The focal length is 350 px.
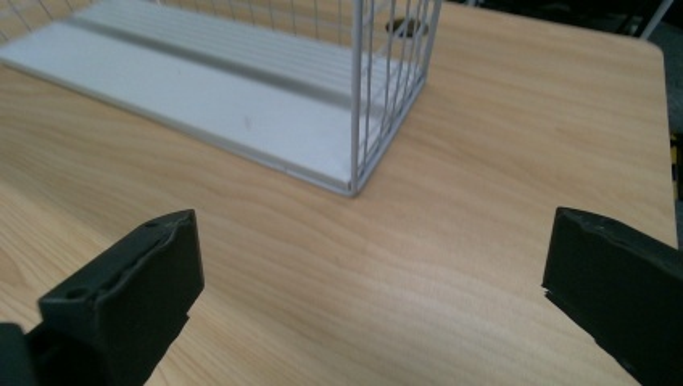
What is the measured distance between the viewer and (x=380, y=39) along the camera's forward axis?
0.393 m

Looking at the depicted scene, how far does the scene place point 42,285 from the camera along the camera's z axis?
8.42 inches

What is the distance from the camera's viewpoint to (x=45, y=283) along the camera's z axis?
215 mm

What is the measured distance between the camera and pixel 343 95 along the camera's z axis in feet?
1.034
